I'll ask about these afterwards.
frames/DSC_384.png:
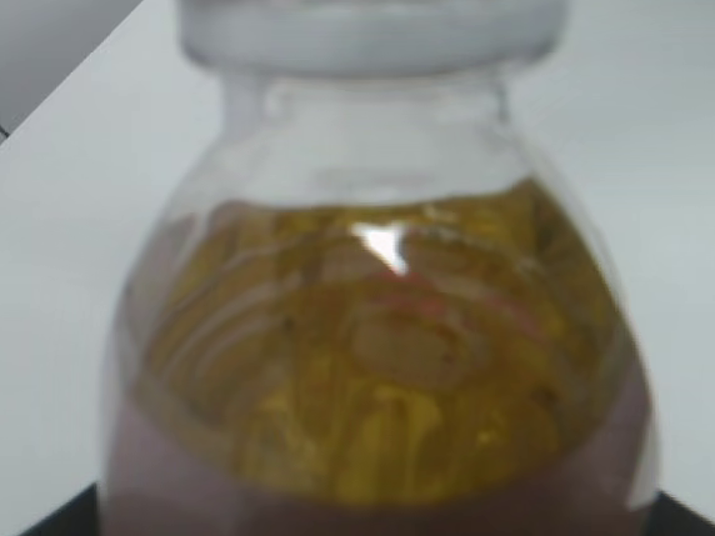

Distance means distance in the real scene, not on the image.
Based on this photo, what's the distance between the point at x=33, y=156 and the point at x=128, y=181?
about 9.7 cm

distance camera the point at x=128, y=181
about 36.8 cm

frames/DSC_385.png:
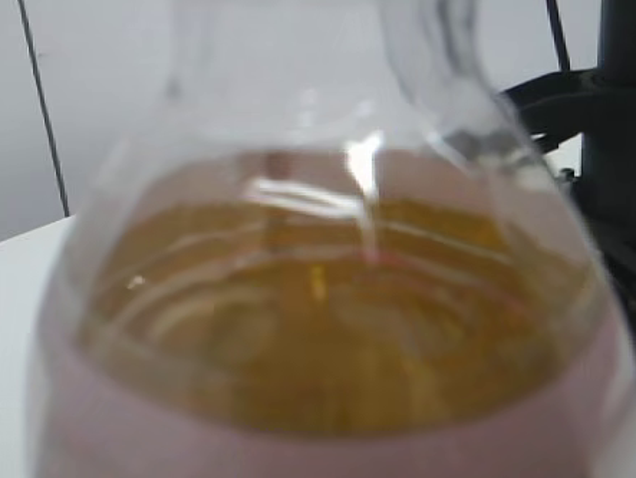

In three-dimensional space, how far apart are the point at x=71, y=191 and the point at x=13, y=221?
about 4.6 cm

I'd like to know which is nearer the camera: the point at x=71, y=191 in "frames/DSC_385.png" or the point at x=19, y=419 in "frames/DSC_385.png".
the point at x=19, y=419 in "frames/DSC_385.png"

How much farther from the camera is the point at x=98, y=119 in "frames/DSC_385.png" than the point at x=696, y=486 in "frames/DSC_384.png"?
32.6 cm

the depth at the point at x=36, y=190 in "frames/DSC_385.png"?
about 51.0 cm

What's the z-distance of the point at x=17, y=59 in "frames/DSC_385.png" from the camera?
about 46.3 cm

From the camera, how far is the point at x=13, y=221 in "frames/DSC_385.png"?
about 50.6 cm

